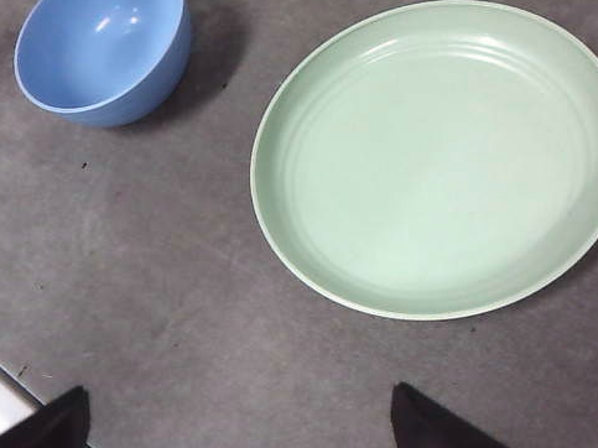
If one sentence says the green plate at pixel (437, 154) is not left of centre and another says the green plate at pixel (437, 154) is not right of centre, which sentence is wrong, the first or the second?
The second
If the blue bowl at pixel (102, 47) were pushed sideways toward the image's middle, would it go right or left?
Right
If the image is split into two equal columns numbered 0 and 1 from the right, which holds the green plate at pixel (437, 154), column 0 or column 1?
Column 0
